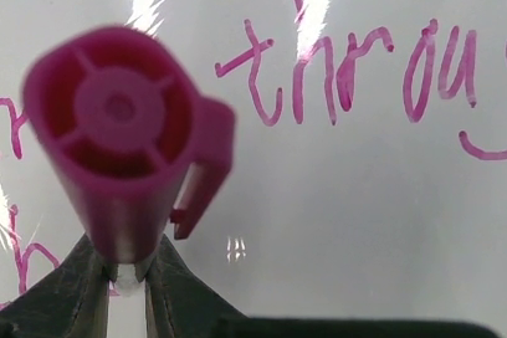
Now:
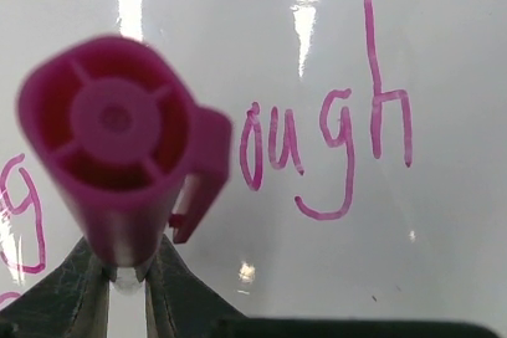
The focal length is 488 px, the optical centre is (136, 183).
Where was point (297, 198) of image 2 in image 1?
[462, 132]
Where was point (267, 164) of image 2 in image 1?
[434, 91]
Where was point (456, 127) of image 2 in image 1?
out of view
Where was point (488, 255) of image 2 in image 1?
out of view
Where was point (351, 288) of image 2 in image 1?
[503, 237]
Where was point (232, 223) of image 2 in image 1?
[382, 156]
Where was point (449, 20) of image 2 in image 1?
out of view
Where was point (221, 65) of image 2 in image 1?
out of view
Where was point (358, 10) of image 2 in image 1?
out of view
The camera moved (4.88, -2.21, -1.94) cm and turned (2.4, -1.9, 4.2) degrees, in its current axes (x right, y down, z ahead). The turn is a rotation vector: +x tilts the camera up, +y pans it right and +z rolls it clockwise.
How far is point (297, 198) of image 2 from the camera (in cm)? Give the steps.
Same point in image 1: (462, 132)
Lens distortion: small
Corrected for the turn = (462, 132) rotated by (-2.4, 1.9, -4.2) degrees = (480, 127)
Disparity in x = 480 − 297 = 183 px
Pixels from centre = 480 − 136 = 344 px
Depth = (focal length × move right − pixels from centre × move ahead) ÷ disparity = (488 × 4.88 − 344 × (-1.94)) ÷ 183 = (2381.44 − (-667.36)) ÷ 183 = 3048.8 ÷ 183 = 16.7 cm
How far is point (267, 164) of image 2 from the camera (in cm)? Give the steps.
Same point in image 1: (434, 91)
Lens distortion: small
Corrected for the turn = (434, 91) rotated by (-2.4, 1.9, -4.2) degrees = (447, 88)
Disparity in x = 447 − 267 = 180 px
Pixels from centre = 447 − 136 = 311 px
Depth = (focal length × move right − pixels from centre × move ahead) ÷ disparity = (488 × 4.88 − 311 × (-1.94)) ÷ 180 = (2381.44 − (-603.34)) ÷ 180 = 2984.78 ÷ 180 = 16.6 cm
